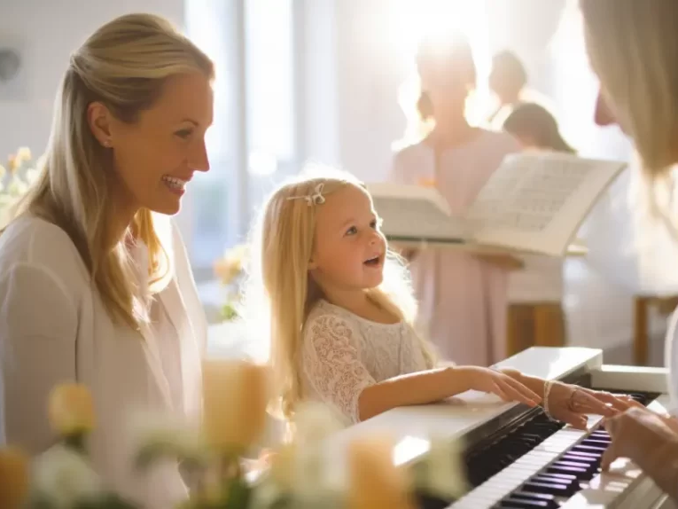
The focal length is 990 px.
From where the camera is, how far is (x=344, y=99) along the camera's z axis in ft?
17.1

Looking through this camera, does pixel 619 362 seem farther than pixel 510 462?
Yes

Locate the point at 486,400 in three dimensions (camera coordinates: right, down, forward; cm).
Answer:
(24, 24, 162)

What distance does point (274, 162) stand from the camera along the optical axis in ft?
17.0

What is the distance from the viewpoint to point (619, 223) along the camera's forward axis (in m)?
5.88

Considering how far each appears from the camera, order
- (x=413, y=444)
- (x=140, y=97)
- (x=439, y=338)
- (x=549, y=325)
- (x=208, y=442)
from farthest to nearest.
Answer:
(x=549, y=325) → (x=439, y=338) → (x=140, y=97) → (x=413, y=444) → (x=208, y=442)

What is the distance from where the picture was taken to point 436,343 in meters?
3.33

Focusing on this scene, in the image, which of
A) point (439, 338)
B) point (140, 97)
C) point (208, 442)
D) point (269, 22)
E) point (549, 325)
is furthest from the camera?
point (269, 22)

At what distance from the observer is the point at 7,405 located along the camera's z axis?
145 cm

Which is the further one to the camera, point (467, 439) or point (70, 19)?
point (70, 19)

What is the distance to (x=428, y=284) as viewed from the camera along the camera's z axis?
327 centimetres

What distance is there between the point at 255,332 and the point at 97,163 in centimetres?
63

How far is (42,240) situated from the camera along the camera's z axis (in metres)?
1.52

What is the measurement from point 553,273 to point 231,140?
5.91 ft

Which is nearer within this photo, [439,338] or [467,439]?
[467,439]

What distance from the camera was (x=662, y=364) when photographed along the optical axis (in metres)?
5.94

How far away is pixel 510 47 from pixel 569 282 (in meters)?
1.48

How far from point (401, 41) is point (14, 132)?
95.0 inches

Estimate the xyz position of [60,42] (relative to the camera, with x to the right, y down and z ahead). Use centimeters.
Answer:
(-107, -81, 381)

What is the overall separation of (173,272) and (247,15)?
134 inches

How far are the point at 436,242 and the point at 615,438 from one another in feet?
5.39

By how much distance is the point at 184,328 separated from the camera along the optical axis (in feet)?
6.11

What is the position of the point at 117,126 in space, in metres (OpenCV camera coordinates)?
(-0.37, -0.21, 1.64)
